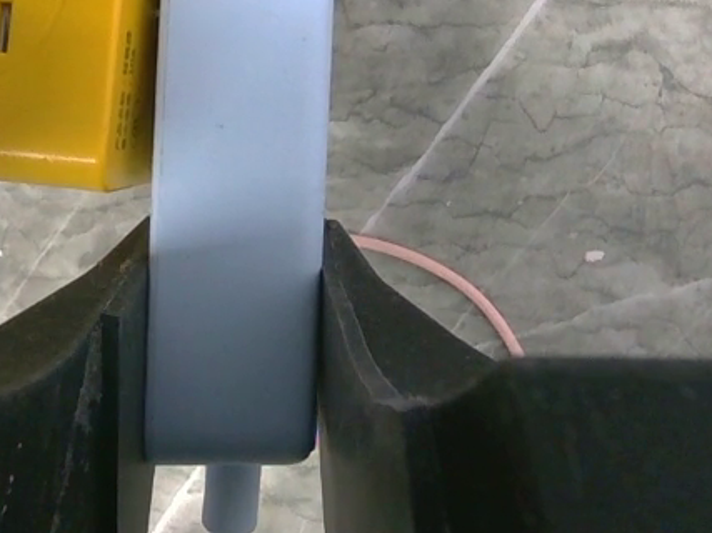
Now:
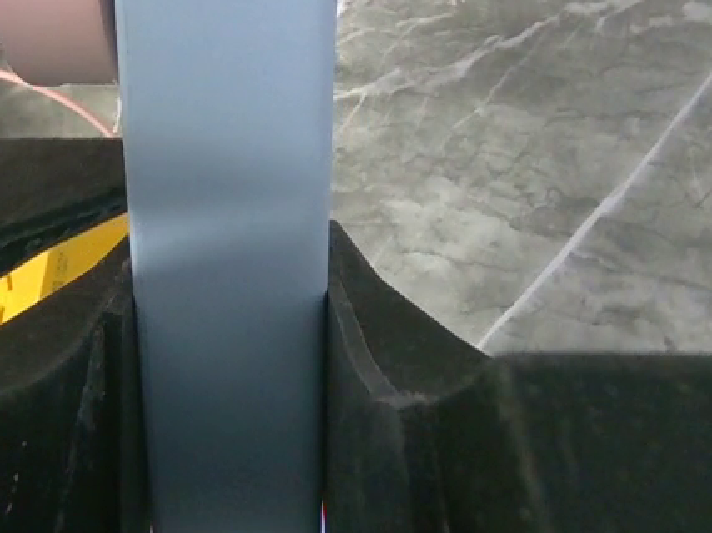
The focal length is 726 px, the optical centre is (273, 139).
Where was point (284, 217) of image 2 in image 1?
moved
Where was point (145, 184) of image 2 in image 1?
moved
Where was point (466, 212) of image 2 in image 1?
out of view
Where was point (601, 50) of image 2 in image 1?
out of view
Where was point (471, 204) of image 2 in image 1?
out of view
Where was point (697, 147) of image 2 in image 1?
out of view
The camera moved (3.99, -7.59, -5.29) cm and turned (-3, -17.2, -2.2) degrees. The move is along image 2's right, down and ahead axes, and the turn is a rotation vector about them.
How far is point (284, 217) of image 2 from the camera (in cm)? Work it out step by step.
In image 1: it moved, so can't triangulate
Estimated depth ≈ 9.5 cm
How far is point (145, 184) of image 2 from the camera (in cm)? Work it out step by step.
In image 1: it moved, so can't triangulate
Estimated depth ≈ 9.3 cm
